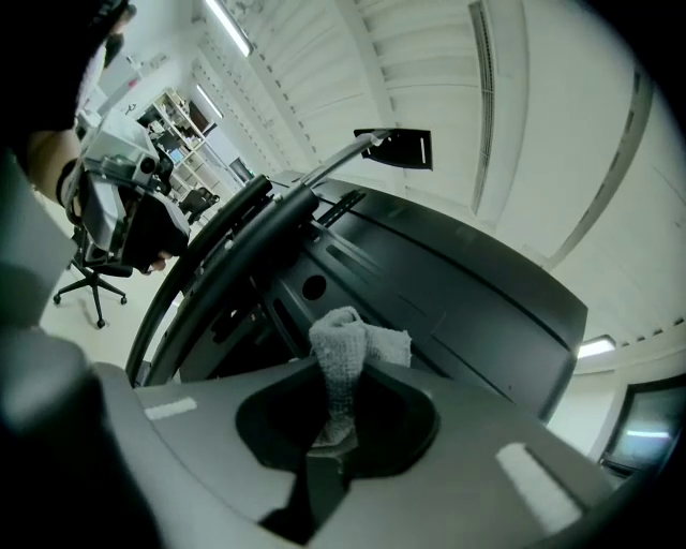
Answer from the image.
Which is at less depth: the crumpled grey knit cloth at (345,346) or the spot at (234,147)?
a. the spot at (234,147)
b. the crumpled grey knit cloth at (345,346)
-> b.
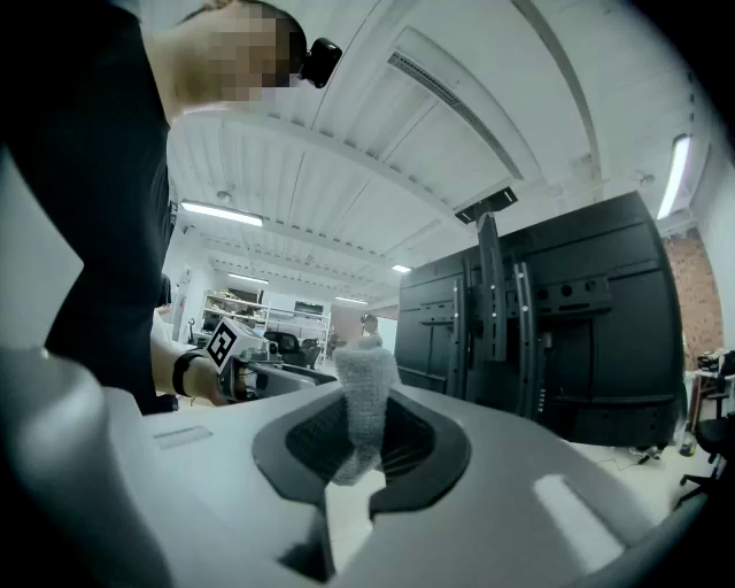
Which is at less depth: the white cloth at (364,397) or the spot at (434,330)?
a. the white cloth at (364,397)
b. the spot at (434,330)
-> a.
